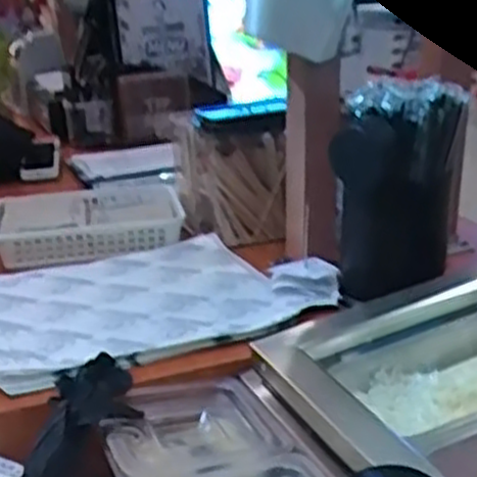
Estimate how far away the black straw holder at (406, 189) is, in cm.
97.9
